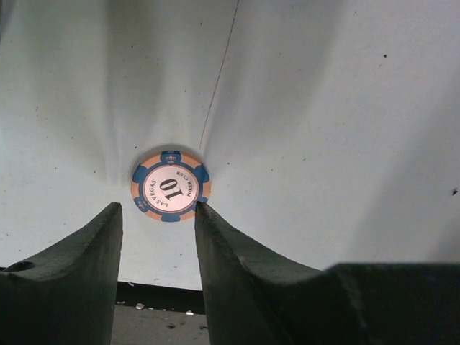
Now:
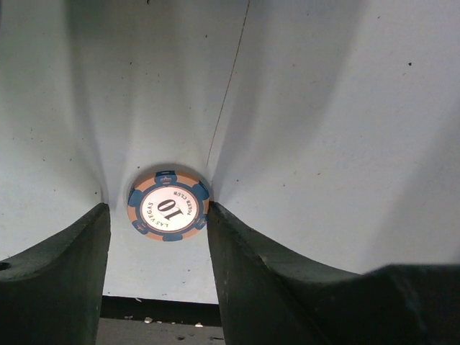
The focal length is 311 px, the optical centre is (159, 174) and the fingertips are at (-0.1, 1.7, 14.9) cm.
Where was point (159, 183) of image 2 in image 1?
[164, 161]
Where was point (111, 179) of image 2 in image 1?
[109, 158]
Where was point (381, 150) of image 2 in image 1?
[362, 137]
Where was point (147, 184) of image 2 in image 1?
[153, 162]
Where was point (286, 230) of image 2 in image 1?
[275, 215]
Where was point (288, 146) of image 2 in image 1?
[275, 131]
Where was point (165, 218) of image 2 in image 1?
[166, 198]
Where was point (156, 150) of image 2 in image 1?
[153, 131]
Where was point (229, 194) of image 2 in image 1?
[221, 177]
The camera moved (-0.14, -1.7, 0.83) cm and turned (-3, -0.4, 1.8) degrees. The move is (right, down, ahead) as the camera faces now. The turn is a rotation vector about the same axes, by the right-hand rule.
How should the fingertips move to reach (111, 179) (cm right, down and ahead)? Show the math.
In image 1: (109, 158)
Lens distortion: small
Without the rotation = (109, 158) rotated by (3, 0.4, -1.8) degrees = (110, 143)
Disparity in y = 143 - 179 = -36 px
Pixels from centre = 143 - 174 = -31 px
Depth = (focal length × move down - pixels from centre × move ahead) / disparity = (311 × (-1.7) - (-31) × 0.83) / (-36) = (-528.7 - (-25.73)) / (-36) = -502.97 / (-36) = 14.0 cm
Right of the camera = (x - centre x) × depth / focal length = (111 - 159) × 14.0 / 311 = -2.2 cm
Down from the camera = (y - centre y) × depth / focal length = (179 - 174) × 14.0 / 311 = 0.2 cm
Offset = (right, down, depth) - fingertips = (-2.2, 0.2, 14.0) - (-0.1, 1.7, 14.9) = (-2.1, -1.5, -0.9) cm
Between the fingers? maybe
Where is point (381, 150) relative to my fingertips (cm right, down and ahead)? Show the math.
In image 1: (362, 137)
Lens distortion: small
Without the rotation = (362, 137) rotated by (3, 0.4, -1.8) degrees = (365, 114)
Disparity in y = 114 - 150 = -36 px
Pixels from centre = 114 - 174 = -60 px
Depth = (focal length × move down - pixels from centre × move ahead) / disparity = (311 × (-1.7) - (-60) × 0.83) / (-36) = (-528.7 - (-49.8)) / (-36) = -478.9 / (-36) = 13.3 cm
Right of the camera = (x - centre x) × depth / focal length = (381 - 159) × 13.3 / 311 = 9.5 cm
Down from the camera = (y - centre y) × depth / focal length = (150 - 174) × 13.3 / 311 = -1.0 cm
Offset = (right, down, depth) - fingertips = (9.5, -1.0, 13.3) - (-0.1, 1.7, 14.9) = (9.6, -2.7, -1.6) cm
Between the fingers? no
